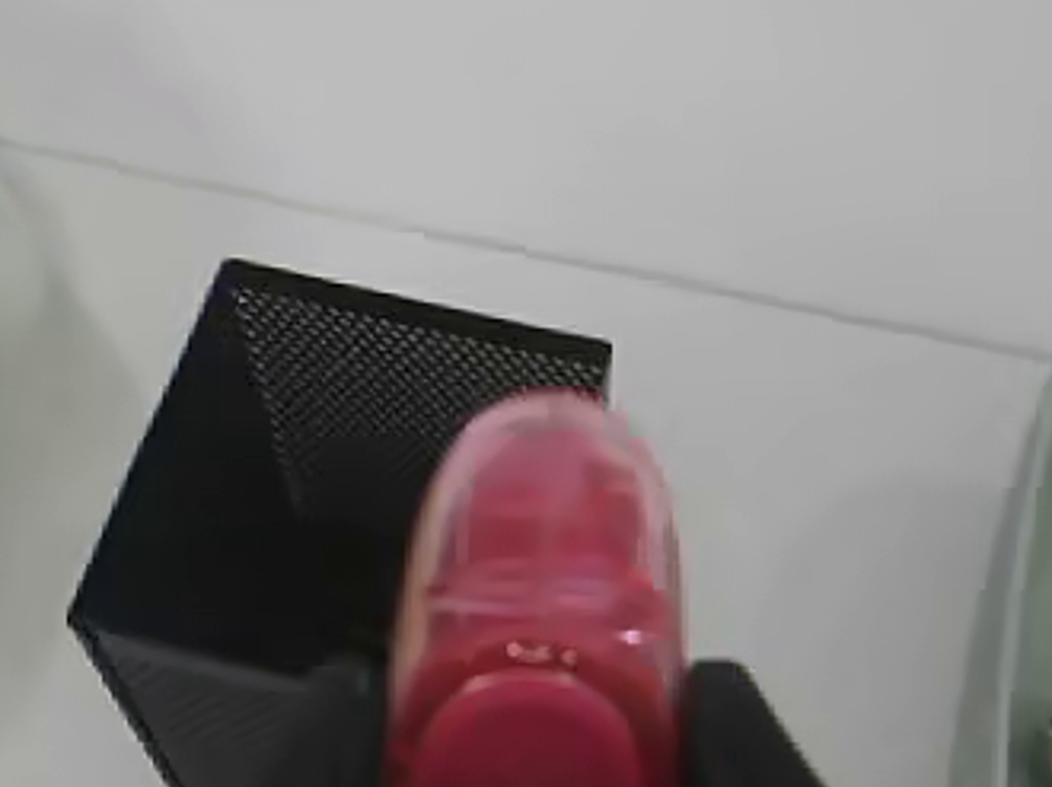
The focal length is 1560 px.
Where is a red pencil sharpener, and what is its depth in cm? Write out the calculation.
Pixel: (527, 677)
Edge pixels: (389, 674), (675, 694)
Size in the image = sqrt((675 - 389)^2 + (694 - 674)^2) = 287 px
True size: about 1.9 cm
Distance = focal length * true size / size in the image = 1560 * 1.9 / 287 = 10.3 cm
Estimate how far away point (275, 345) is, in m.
0.29
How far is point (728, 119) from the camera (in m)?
0.43
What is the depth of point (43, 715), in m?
0.34
